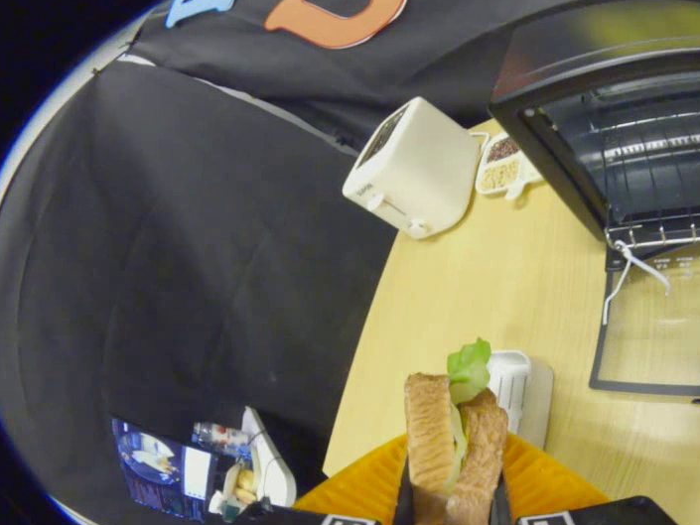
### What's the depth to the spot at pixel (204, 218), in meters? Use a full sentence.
The spot at pixel (204, 218) has a depth from the camera of 0.816 m.

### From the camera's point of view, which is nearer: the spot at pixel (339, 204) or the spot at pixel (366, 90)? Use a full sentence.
Between the spot at pixel (339, 204) and the spot at pixel (366, 90), the lens is nearest to the spot at pixel (366, 90).

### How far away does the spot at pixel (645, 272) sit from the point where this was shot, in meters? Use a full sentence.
In this image, the depth of the spot at pixel (645, 272) is roughly 0.182 m.

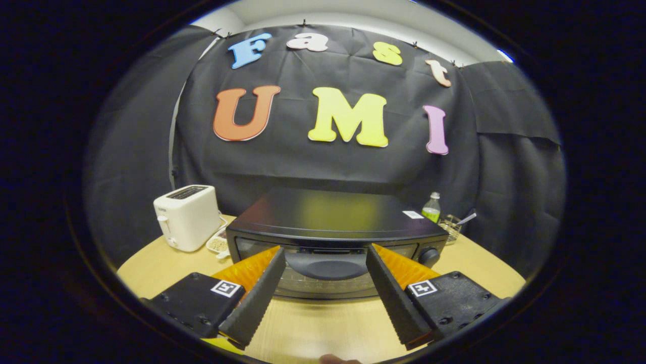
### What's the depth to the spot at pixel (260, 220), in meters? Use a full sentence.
The spot at pixel (260, 220) has a depth from the camera of 0.207 m.

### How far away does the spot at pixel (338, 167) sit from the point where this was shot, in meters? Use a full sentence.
In this image, the depth of the spot at pixel (338, 167) is roughly 0.636 m.

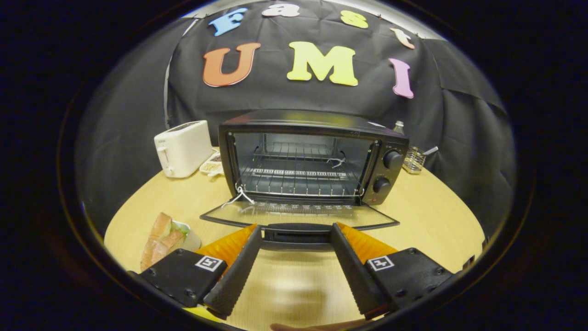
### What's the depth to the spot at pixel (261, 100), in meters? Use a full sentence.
The spot at pixel (261, 100) has a depth from the camera of 0.588 m.

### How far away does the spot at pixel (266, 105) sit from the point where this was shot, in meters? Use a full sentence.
In this image, the depth of the spot at pixel (266, 105) is roughly 0.599 m.

